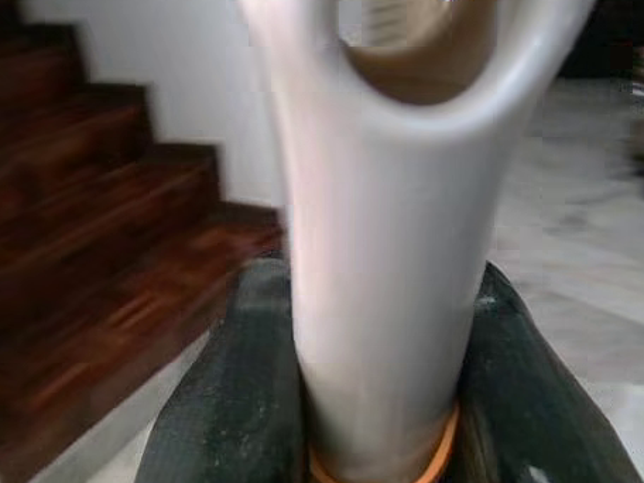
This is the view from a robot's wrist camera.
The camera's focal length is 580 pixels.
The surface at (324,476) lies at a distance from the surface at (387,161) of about 0.039 metres.
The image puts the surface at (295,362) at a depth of 0.067 metres.
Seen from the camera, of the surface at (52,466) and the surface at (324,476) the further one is the surface at (52,466).
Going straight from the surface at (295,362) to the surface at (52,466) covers 1.093 metres.
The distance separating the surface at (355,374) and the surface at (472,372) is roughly 0.016 metres.
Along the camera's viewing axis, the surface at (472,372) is 0.068 metres out.
